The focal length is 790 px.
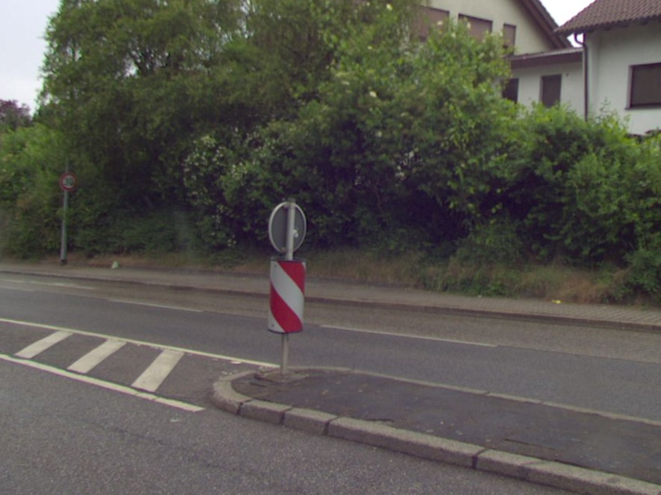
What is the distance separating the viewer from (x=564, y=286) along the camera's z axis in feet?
48.4

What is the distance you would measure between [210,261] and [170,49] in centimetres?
598

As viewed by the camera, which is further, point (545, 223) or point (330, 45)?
point (330, 45)

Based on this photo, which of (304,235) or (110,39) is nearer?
(304,235)

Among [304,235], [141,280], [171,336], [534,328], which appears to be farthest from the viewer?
[141,280]

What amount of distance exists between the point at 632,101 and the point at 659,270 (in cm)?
1257

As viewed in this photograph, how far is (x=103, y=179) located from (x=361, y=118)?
39.8 feet

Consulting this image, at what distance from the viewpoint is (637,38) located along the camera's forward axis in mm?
24066

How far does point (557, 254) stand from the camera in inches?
642

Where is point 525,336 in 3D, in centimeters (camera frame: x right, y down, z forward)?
(273, 121, 1111)

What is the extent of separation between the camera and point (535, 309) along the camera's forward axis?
1398cm

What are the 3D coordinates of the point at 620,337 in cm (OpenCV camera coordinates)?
(405, 122, 1101)

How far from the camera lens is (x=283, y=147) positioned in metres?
19.3

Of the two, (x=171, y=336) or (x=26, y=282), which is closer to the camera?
(x=171, y=336)

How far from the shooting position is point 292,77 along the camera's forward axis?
19442 mm

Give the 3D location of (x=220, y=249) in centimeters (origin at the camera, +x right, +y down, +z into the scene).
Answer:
(-308, 4, 2215)

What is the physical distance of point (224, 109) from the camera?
2222cm

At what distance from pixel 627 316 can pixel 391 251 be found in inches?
257

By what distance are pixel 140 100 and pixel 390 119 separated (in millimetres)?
7859

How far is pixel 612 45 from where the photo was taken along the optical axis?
81.7 feet

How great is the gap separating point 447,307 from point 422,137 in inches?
146

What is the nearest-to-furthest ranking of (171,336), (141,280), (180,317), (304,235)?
(171,336)
(180,317)
(304,235)
(141,280)

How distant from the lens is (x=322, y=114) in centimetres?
1738
